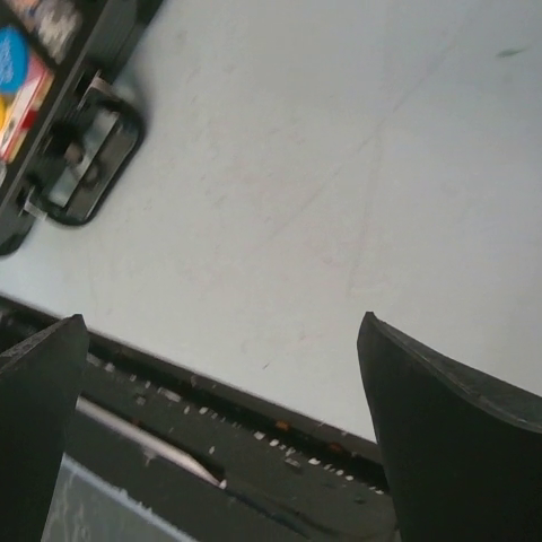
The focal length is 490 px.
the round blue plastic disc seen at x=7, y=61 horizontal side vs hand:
Left.
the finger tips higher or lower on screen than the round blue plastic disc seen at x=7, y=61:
Lower.
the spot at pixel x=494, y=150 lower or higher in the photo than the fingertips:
Higher.
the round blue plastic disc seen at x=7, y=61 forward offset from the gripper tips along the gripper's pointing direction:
0.313 m.
